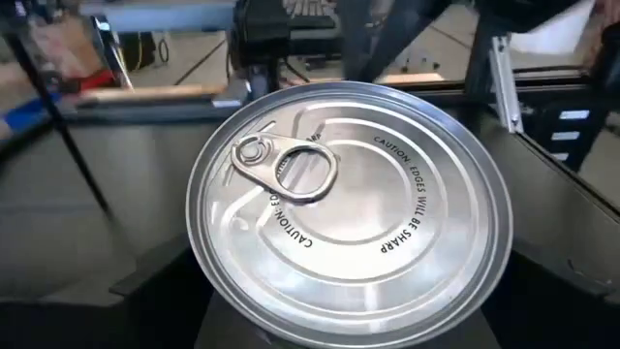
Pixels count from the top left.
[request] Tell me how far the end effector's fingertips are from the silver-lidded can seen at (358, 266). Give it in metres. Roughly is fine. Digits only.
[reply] 0.03
